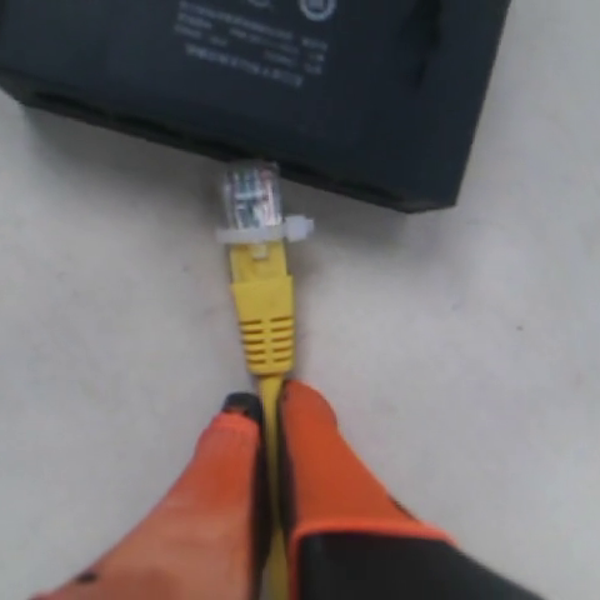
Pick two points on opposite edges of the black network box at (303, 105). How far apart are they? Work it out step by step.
True span ≈ 8.0 cm
Opposite edges: (29, 105), (481, 105)
Span in pixels = 481 - 29 = 452 px
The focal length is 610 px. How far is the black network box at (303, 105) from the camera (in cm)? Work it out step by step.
Depth = focal length * true span / span in pixels = 610 * 8.0 / 452 = 10.8 cm
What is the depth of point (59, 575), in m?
0.122
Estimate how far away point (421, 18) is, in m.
0.100
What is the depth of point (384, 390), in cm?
12.9
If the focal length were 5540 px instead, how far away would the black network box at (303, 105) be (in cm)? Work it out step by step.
Depth = focal length * true span / span in pixels = 5540 * 8.0 / 452 = 98.1 cm
